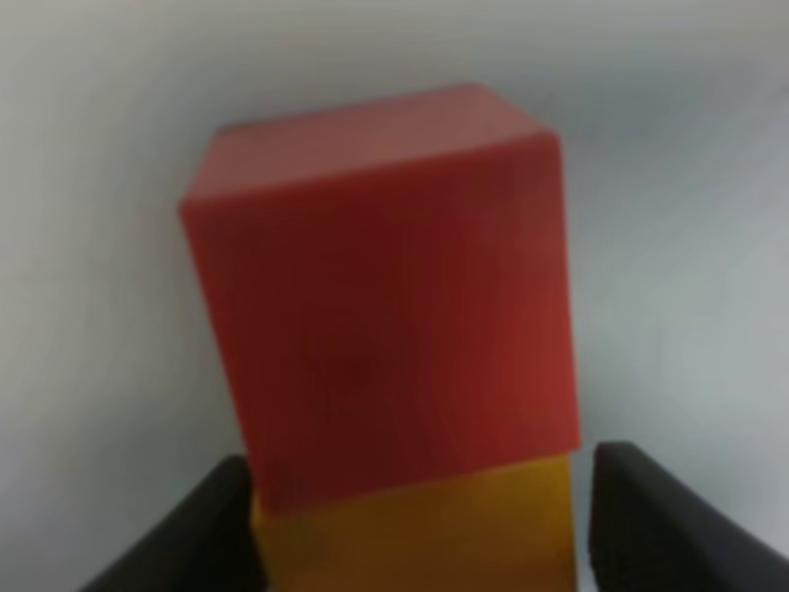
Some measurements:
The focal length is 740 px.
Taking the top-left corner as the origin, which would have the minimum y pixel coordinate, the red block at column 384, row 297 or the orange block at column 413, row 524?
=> The red block.
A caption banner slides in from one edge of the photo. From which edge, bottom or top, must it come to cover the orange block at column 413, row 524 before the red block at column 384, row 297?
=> Bottom.
